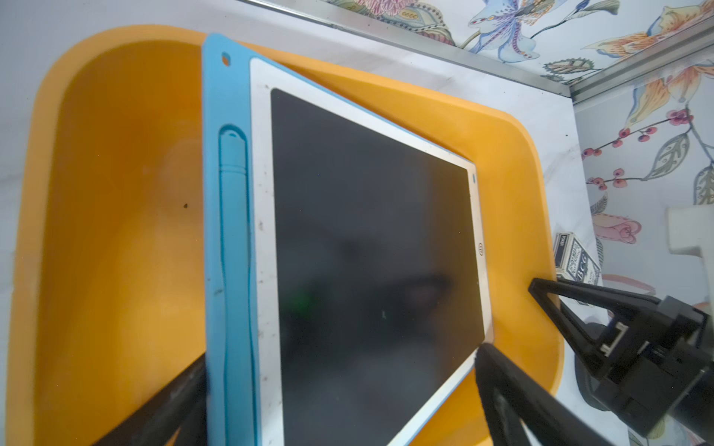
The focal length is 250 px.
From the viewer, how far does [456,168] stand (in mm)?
250

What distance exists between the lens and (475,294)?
0.25m

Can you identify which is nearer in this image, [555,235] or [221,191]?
[221,191]

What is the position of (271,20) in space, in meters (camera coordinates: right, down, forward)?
(-0.073, -0.164, 0.222)

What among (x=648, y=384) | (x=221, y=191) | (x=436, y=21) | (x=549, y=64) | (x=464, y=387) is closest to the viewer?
(x=221, y=191)

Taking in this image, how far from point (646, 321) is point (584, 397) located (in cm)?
28.4

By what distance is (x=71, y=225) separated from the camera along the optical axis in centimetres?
11.2

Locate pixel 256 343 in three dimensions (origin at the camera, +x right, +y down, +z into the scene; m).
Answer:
(-0.036, 0.043, 0.092)

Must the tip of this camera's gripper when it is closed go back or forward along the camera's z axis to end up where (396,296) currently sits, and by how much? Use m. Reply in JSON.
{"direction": "forward", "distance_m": 0.065}

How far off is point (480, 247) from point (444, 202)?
0.09 m

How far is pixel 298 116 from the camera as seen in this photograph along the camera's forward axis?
0.12 m

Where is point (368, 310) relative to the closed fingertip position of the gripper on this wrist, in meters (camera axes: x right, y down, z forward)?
(0.008, -0.001, 0.046)

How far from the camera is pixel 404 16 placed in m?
0.30

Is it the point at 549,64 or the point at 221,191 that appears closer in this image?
the point at 221,191

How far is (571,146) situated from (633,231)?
189mm

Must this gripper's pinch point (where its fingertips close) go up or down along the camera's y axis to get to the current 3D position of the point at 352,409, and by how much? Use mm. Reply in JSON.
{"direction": "down", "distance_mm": 39}

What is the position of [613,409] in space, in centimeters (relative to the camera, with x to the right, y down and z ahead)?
(17.7, 12.2, 17.0)

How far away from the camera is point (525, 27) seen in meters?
0.34

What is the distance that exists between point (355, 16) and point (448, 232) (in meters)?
0.24

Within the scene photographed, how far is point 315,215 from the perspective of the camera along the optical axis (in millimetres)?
120

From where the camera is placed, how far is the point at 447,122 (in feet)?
0.73

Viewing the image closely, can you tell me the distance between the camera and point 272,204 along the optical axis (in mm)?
103

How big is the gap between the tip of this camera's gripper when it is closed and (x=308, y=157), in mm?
85

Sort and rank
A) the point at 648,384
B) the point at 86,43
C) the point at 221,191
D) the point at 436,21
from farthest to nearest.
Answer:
the point at 436,21
the point at 648,384
the point at 86,43
the point at 221,191

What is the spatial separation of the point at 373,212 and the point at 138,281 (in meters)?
0.15

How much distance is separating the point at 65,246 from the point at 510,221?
32.8 centimetres

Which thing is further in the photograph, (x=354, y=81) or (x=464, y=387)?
(x=464, y=387)
